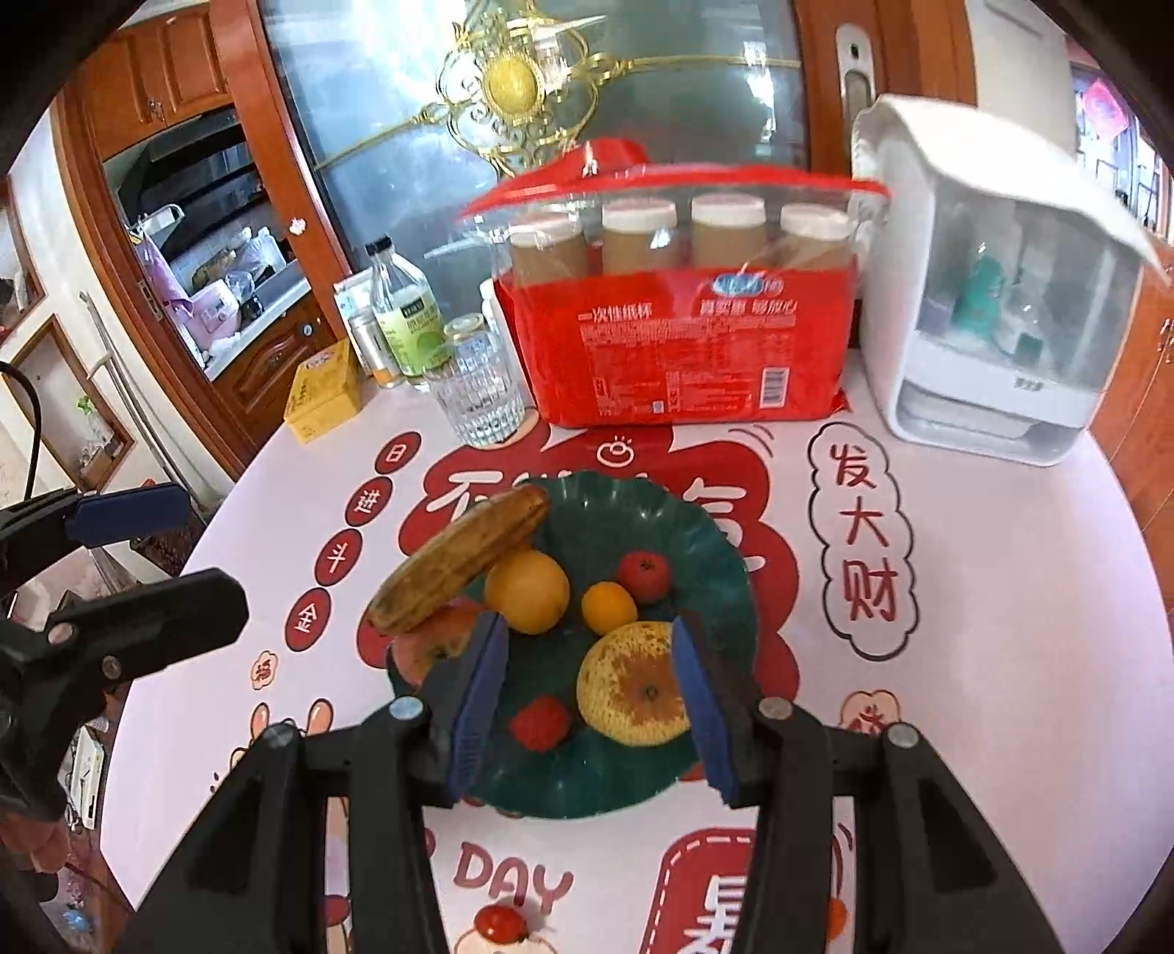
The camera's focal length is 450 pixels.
In the real world, how wide is the small red fruit @ column 646, row 574 in centimeters? Digits only.
3.4
Which is the closer of the two, the apple @ column 442, row 637 or the yellow box @ column 323, row 392?
apple
